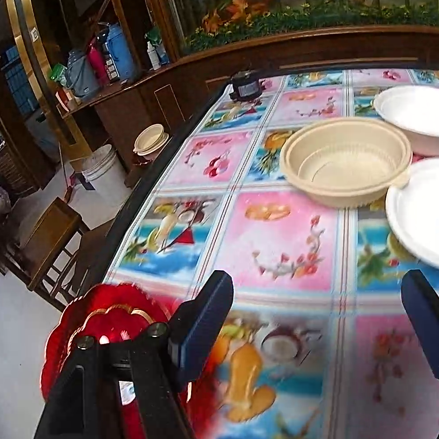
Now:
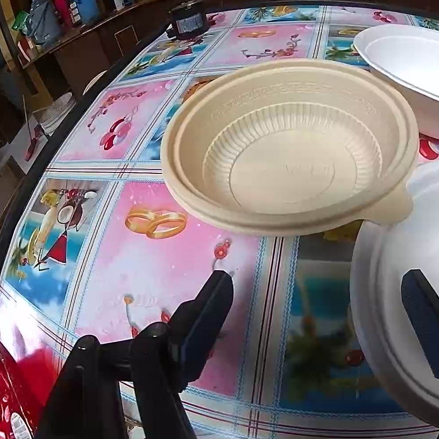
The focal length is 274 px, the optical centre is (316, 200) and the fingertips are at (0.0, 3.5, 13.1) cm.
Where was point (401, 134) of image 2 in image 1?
[403, 152]
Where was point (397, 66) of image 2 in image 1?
[400, 116]
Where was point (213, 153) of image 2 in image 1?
[302, 172]
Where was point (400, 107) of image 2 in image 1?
[402, 139]
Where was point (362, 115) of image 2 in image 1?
[381, 146]
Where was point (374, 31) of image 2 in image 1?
[385, 94]
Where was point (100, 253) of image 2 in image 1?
[228, 233]
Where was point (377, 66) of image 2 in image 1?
[388, 118]
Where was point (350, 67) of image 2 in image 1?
[372, 119]
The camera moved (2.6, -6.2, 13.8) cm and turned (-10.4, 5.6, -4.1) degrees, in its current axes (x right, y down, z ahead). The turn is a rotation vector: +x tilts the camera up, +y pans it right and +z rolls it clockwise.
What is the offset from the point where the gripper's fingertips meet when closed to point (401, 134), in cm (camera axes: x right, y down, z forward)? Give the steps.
Same point in image 1: (403, 152)
Lens distortion: small
Corrected for the turn = (403, 152) rotated by (10.4, -5.6, 4.1) degrees = (383, 106)
Parallax in y = 106 - 134 = -28 px
Pixels from centre = 106 - 200 = -94 px
Depth = (focal length * move down - pixels from centre * move ahead) / parallax = (274 * (-6.2) - (-94) * 13.8) / (-28) = (-1698.8 - (-1297.2)) / (-28) = -401.6 / (-28) = 14.3 cm
Right of the camera ~ 4.7 cm
Down from the camera ~ -3.6 cm
Offset = (right, down, depth) - fingertips = (4.7, -3.6, 14.3) - (0.0, 3.5, 13.1) = (4.7, -7.1, 1.2) cm
Is that point where the fingertips would close? no
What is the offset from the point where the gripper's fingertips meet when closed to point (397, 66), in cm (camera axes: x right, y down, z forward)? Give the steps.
Same point in image 1: (400, 116)
Lens distortion: too large to triangulate
Estimated depth ~ 22.6 cm
Right of the camera ~ 7.6 cm
Down from the camera ~ -12.5 cm
Offset = (right, down, depth) - fingertips = (7.6, -12.5, 22.6) - (0.0, 3.5, 13.1) = (7.6, -16.0, 9.5) cm
Is that point where the fingertips would close? no
